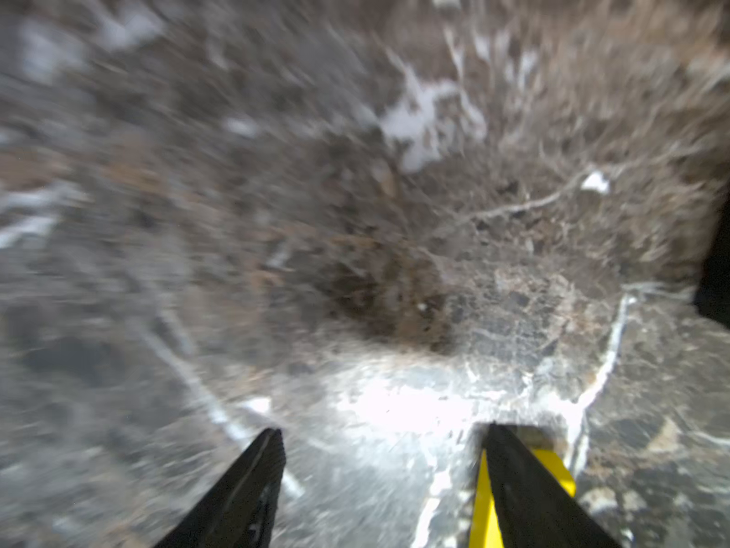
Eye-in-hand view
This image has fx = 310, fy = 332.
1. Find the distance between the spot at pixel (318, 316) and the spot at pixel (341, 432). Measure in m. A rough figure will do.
~0.05m.
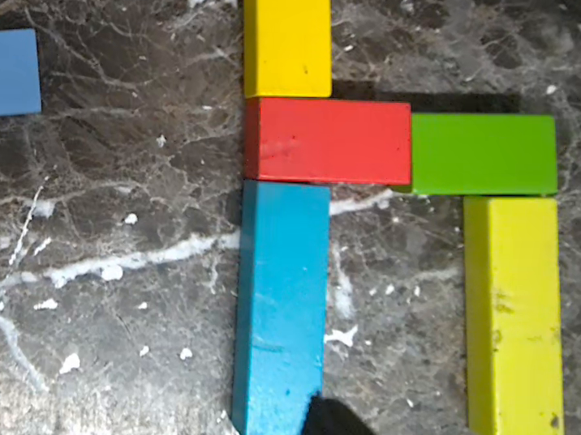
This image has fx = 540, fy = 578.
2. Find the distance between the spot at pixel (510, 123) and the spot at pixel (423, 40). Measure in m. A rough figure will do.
~0.04m.
